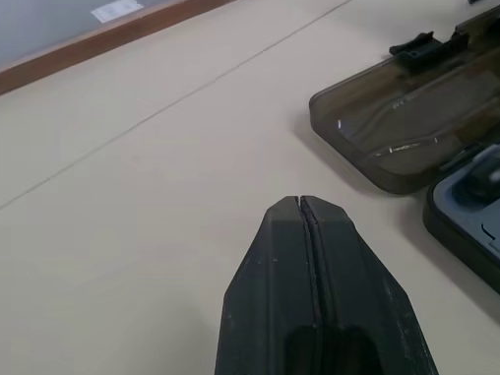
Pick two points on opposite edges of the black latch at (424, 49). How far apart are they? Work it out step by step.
Physical size ≈ 4.8 cm
Edge pixels: (400, 61), (464, 32)
Size in the image = √((464 − 400)² + (61 − 32)²) = 70 px
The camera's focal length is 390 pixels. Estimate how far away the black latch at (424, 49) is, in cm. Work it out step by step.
Depth = focal length × physical size / size in the image = 390 × 4.8 / 70 = 26.7 cm
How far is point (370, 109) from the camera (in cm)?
22.3
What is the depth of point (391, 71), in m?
0.246
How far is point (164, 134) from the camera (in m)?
0.241
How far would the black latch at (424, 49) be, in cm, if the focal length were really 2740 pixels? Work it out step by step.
Depth = focal length × physical size / size in the image = 2740 × 4.8 / 70 = 187.9 cm
